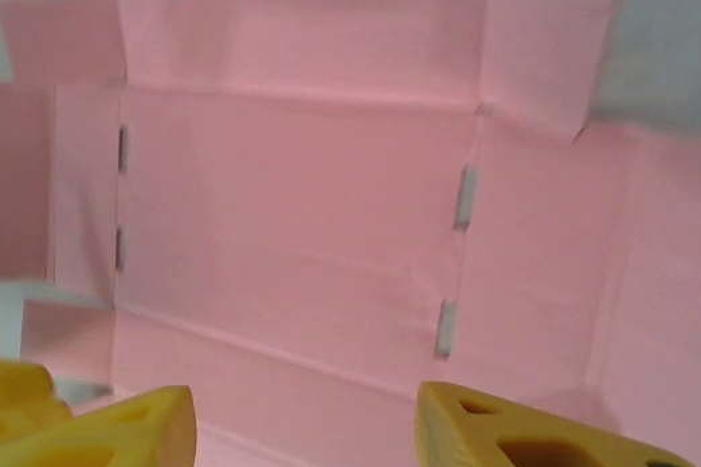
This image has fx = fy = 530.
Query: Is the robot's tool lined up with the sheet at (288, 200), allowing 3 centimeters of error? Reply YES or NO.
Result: YES.
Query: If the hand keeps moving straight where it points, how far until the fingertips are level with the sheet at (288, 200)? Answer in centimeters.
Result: 11.4
